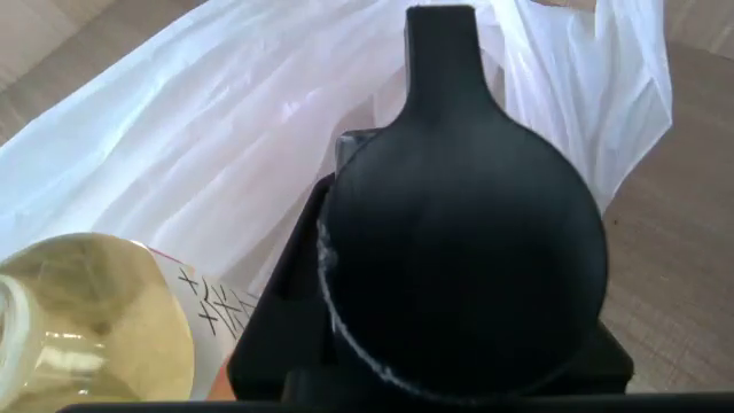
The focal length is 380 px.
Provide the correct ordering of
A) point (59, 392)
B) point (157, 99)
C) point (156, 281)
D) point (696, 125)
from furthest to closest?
point (696, 125) → point (157, 99) → point (156, 281) → point (59, 392)

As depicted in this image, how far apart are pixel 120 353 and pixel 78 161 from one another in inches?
2.92

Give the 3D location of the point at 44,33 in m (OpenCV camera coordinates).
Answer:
(-0.332, -0.175, 0.383)

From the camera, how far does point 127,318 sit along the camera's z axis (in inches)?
3.39

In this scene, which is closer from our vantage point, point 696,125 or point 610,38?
point 610,38

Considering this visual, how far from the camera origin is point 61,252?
3.40 inches

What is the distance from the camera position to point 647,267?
0.202 m

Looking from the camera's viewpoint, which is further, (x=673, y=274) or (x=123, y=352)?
(x=673, y=274)

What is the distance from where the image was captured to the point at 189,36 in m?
0.147

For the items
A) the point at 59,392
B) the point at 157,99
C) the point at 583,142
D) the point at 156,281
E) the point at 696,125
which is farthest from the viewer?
the point at 696,125

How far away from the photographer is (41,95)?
1.208 feet

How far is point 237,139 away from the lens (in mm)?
172

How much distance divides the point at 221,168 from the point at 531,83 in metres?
0.162

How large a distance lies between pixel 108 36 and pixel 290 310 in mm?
453

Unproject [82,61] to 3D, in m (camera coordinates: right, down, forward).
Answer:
(-0.291, -0.146, 0.380)

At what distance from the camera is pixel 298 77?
18.4cm

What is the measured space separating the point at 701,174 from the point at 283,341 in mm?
266

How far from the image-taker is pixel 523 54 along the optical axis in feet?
0.643

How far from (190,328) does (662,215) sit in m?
0.247

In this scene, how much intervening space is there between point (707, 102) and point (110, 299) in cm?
33.2

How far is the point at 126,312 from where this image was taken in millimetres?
87

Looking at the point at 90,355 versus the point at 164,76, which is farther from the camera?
the point at 164,76

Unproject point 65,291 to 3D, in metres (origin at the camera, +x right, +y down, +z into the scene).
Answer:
(-0.065, 0.019, 0.080)
